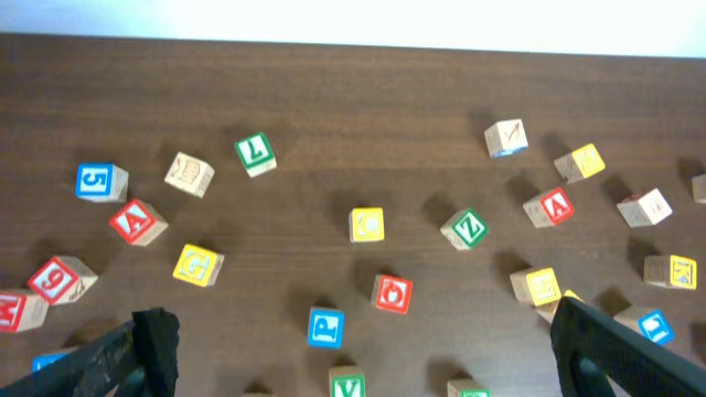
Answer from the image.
Is the yellow block at (196, 259) closer to the image's left edge than to its right edge?
Yes
Copying the photo's arrangement of the yellow cube at (366, 224) and the yellow block at (196, 259) onto a shelf, which side would the yellow block at (196, 259) occupy, left or right?
Left
